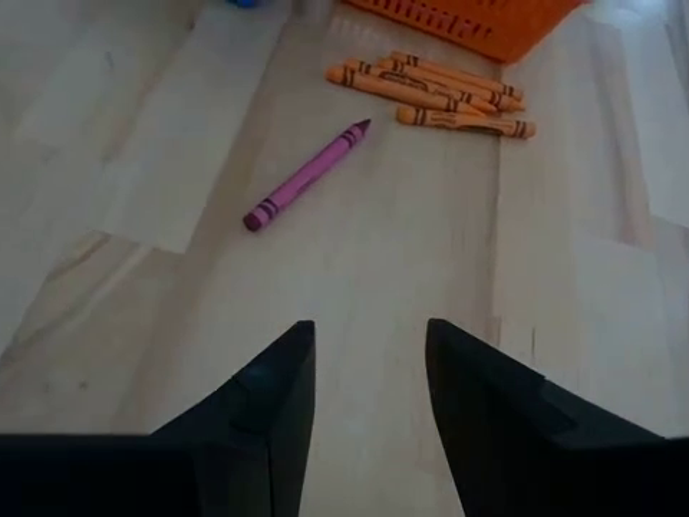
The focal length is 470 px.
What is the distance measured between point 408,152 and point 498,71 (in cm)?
10.4

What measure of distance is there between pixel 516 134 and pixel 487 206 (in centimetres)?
5.7

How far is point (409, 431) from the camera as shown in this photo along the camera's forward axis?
180 mm

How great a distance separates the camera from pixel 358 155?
239mm

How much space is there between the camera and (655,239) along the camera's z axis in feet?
0.86

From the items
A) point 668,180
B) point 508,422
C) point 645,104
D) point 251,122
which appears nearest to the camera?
point 508,422

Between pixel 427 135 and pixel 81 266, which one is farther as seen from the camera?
pixel 427 135

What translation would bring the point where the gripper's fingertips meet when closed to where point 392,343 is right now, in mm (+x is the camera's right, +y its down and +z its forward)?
(14, 17, 86)

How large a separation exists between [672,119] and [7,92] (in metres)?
0.39

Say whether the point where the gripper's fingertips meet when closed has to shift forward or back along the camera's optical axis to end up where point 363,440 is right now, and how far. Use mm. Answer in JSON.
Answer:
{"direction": "forward", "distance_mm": 65}

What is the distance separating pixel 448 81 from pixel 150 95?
165 mm

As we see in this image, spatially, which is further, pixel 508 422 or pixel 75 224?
pixel 75 224

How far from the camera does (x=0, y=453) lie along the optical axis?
0.113 feet

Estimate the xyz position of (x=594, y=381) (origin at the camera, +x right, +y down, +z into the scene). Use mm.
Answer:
(111, 55, 211)

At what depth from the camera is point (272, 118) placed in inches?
9.33

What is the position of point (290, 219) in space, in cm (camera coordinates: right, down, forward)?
(-2.5, -1.8, 21.2)

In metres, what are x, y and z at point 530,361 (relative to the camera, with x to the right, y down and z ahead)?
(0.081, 0.045, 0.208)

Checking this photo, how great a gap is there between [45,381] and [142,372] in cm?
3.2

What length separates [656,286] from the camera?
248 mm

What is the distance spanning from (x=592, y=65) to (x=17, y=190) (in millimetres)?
353

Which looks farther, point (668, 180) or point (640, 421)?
point (668, 180)

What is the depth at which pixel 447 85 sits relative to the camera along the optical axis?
0.893 ft

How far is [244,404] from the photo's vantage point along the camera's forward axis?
0.07 m

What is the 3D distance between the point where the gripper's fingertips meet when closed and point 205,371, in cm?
8.8

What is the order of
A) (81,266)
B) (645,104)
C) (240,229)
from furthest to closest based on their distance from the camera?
(645,104) → (240,229) → (81,266)

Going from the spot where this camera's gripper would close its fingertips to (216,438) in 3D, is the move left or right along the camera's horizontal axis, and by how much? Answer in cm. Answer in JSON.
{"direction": "left", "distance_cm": 2.1}

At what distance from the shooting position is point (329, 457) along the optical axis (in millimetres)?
169
